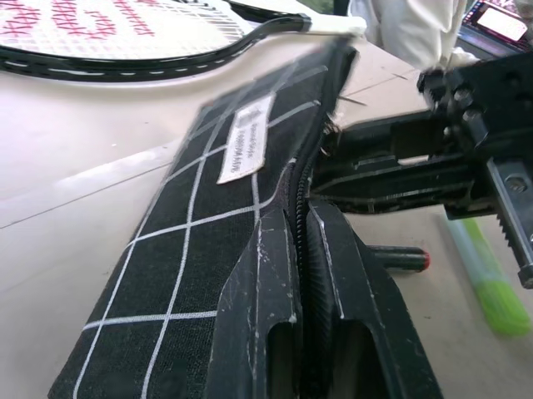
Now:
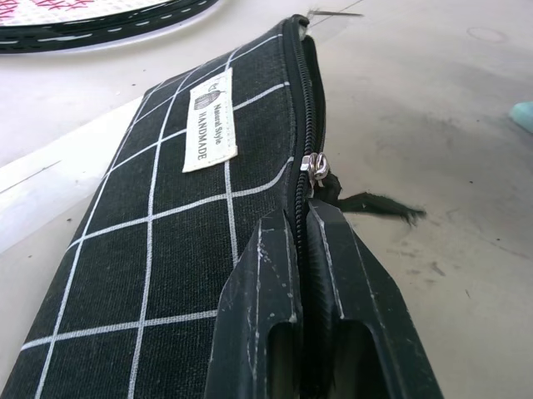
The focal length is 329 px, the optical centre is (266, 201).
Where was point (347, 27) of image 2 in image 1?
[350, 117]
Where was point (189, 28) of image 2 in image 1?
[201, 83]
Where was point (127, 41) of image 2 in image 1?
[136, 85]
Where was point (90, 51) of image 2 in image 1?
[97, 87]
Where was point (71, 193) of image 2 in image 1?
[38, 256]
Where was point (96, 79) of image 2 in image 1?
[95, 122]
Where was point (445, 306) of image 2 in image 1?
out of view
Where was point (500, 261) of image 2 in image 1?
out of view
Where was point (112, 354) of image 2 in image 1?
on the gripper
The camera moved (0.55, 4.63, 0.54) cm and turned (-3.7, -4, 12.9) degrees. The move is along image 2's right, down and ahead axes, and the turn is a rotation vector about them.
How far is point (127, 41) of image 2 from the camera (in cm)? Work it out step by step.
Same point in image 1: (136, 85)
Lens distortion: small
Corrected for the turn = (136, 85) rotated by (3.7, 4, -12.9) degrees = (135, 94)
Shift in y = 94 - 41 = 53 px
Pixels from centre = 94 - 201 = -107 px
Depth = (focal length * move down - pixels from centre * move ahead) / shift = (329 * 4.63 - (-107) * 0.54) / 53 = (1523.27 - (-57.78)) / 53 = 1581.05 / 53 = 29.8 cm
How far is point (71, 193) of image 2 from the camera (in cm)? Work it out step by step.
Same point in image 1: (38, 256)
Lens distortion: small
Corrected for the turn = (38, 256) rotated by (3.7, 4, -12.9) degrees = (87, 277)
Shift in y = 277 - 193 = 84 px
Pixels from centre = 277 - 201 = 76 px
Depth = (focal length * move down - pixels from centre * move ahead) / shift = (329 * 4.63 - 76 * 0.54) / 84 = (1523.27 - 41.04) / 84 = 1482.23 / 84 = 17.6 cm
